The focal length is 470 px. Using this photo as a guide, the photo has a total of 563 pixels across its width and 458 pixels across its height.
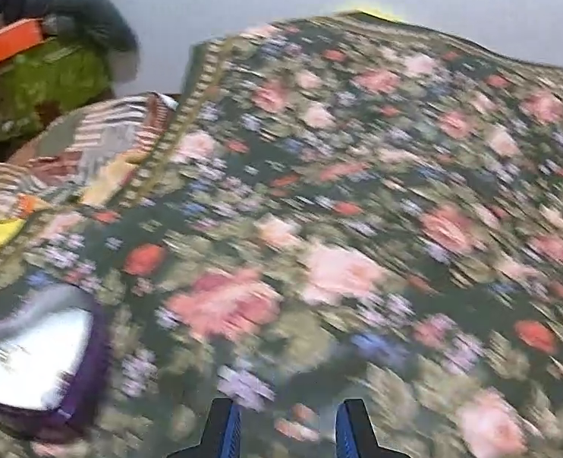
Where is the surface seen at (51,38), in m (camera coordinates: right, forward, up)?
(-0.773, 1.383, 0.681)

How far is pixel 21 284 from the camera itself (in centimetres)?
32.5

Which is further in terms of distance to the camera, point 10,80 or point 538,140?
point 10,80

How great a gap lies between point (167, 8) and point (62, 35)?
375 mm

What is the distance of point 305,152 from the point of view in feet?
1.926

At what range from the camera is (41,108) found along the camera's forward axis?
1.166 metres

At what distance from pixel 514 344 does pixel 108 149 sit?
0.942 m

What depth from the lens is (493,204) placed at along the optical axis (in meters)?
0.473

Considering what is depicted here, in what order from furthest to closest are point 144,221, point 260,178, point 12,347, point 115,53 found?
point 115,53 > point 260,178 > point 144,221 > point 12,347

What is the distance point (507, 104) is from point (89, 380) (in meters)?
0.614

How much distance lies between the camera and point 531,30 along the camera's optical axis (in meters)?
1.169

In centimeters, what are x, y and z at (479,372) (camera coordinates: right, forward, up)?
(10.1, 21.4, -7.0)

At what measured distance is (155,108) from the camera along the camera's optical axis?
1.026 m

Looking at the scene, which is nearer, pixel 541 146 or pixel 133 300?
pixel 133 300

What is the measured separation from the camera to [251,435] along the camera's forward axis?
21.6cm

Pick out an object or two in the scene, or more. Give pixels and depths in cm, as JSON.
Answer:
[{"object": "tin", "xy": [35, 359], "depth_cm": 24.6}]

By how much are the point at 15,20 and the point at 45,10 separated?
105 mm

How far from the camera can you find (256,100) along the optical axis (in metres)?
0.626
